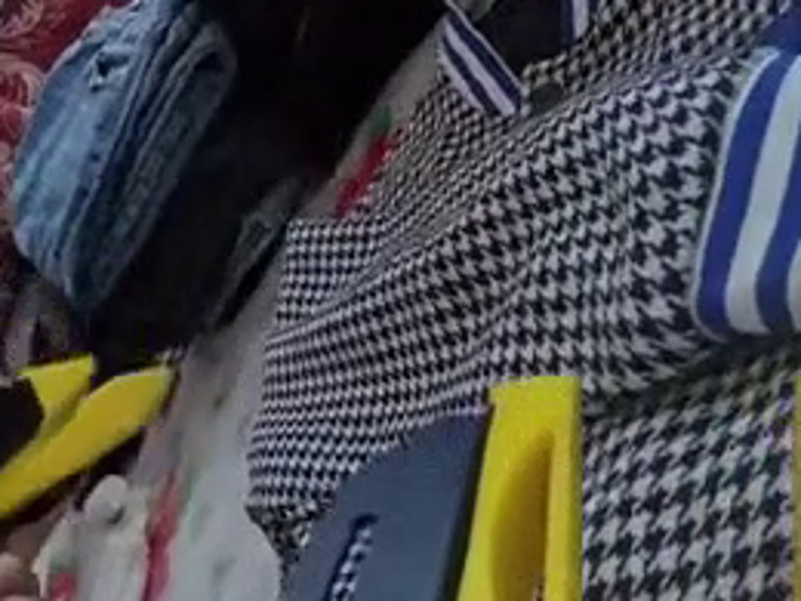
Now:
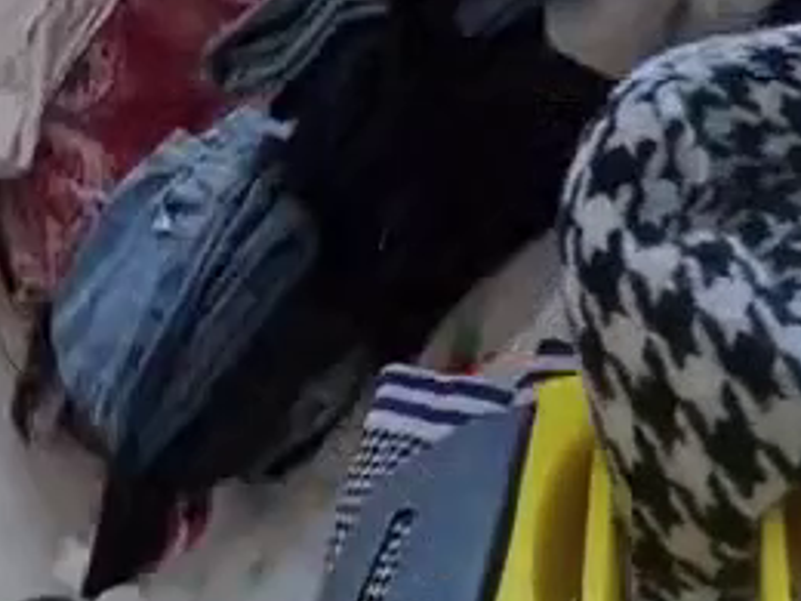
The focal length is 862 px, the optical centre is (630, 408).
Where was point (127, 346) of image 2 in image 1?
[73, 192]
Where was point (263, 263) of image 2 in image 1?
[189, 84]
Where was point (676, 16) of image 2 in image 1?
out of view
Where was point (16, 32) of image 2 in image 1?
out of view
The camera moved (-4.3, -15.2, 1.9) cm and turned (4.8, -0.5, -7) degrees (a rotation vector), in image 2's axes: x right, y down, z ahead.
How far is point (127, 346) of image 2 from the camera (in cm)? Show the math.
In image 1: (73, 192)
Lens distortion: too large to triangulate
Depth ≈ 68.3 cm
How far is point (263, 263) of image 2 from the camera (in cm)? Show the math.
In image 1: (189, 84)
Lens distortion: too large to triangulate
Depth ≈ 70.0 cm
